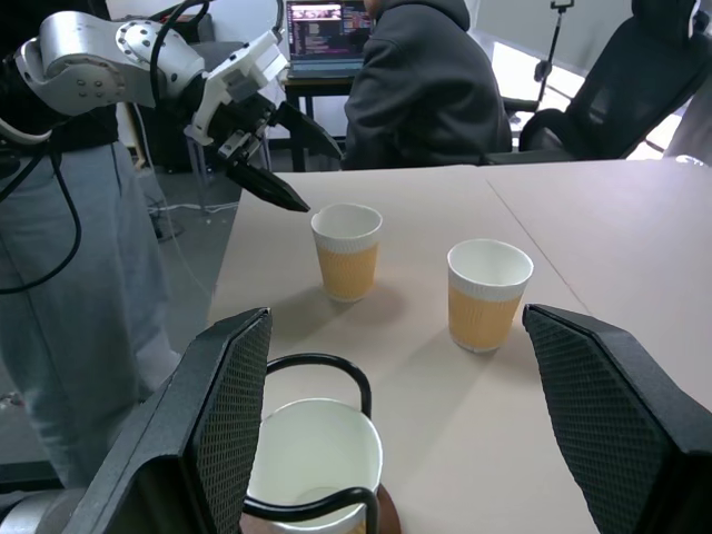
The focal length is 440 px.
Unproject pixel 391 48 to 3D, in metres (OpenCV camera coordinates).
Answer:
(0.100, -0.537, 1.071)

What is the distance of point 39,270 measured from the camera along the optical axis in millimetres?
618

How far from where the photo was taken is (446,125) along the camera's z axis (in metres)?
1.11

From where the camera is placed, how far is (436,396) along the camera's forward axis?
0.37 metres

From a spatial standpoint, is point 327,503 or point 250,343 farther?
point 327,503

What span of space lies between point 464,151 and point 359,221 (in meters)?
0.78

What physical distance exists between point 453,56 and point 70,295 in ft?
3.27

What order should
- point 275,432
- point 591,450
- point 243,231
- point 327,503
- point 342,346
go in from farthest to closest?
point 243,231
point 342,346
point 275,432
point 327,503
point 591,450

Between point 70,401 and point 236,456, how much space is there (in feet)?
2.75

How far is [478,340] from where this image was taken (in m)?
0.40

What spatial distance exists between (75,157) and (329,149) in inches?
16.06

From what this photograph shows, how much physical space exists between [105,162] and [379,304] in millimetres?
497

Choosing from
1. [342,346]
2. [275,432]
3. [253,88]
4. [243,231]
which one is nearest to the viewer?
[275,432]

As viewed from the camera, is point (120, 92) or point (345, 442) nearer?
point (345, 442)

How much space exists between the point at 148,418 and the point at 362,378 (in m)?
0.18

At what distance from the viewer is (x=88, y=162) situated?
63.6 centimetres

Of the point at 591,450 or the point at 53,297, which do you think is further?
the point at 53,297

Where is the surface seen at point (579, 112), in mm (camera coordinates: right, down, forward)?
(710, -479, 1350)

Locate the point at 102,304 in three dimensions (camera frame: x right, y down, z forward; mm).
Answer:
(-406, 61, 715)

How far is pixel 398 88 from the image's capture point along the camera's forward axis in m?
1.09

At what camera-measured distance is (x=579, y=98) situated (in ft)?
4.47

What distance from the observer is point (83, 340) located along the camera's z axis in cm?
71.1

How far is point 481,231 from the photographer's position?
1.903ft
